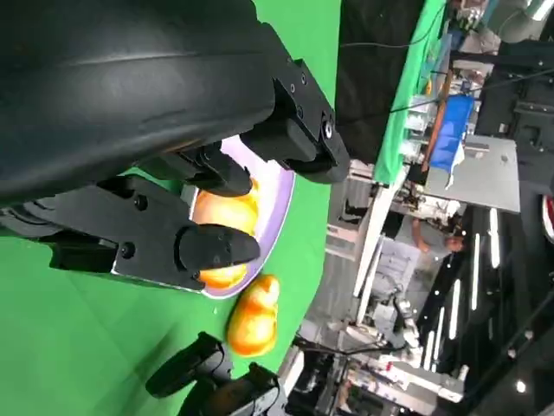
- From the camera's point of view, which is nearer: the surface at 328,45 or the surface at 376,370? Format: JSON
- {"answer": "surface at 328,45"}
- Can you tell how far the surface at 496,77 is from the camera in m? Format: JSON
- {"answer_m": 2.15}
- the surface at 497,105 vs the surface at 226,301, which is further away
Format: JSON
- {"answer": "surface at 497,105"}
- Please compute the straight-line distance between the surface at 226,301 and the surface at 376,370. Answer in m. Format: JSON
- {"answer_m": 2.66}
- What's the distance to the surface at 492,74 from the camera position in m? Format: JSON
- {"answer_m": 2.16}
